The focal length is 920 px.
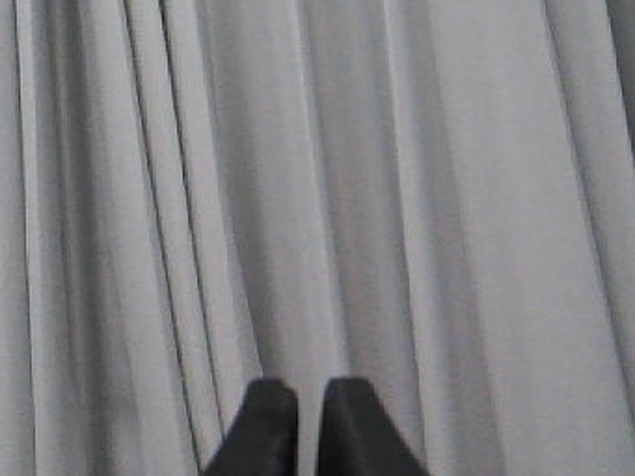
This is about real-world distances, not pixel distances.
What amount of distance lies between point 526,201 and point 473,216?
54mm

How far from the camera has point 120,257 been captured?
30.30 inches

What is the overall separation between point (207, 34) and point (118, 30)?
0.079 m

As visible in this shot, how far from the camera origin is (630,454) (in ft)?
2.985

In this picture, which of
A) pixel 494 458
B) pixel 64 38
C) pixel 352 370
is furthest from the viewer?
pixel 494 458

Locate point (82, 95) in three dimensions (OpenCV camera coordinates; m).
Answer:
(-0.204, -0.124, 0.792)

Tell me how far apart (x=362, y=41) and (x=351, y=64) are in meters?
0.026

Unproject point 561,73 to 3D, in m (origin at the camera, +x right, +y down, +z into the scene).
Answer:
(0.259, -0.175, 0.969)

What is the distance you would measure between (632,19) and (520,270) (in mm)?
327

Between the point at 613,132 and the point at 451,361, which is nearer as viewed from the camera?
the point at 451,361

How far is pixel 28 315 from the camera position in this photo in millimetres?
727

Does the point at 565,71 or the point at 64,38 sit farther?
the point at 565,71

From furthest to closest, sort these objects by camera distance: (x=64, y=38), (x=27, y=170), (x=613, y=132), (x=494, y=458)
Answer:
(x=613, y=132), (x=494, y=458), (x=64, y=38), (x=27, y=170)

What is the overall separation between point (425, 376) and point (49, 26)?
452 mm

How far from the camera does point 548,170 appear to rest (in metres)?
0.927

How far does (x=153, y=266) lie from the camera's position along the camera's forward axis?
770mm

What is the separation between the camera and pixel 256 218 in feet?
2.745

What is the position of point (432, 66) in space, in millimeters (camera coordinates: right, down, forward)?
(117, -174, 919)

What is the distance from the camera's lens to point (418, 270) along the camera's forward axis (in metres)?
0.852

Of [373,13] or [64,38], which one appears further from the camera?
[373,13]

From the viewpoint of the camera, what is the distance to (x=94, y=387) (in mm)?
773

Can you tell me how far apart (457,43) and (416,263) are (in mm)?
239

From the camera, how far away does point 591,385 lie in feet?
2.994
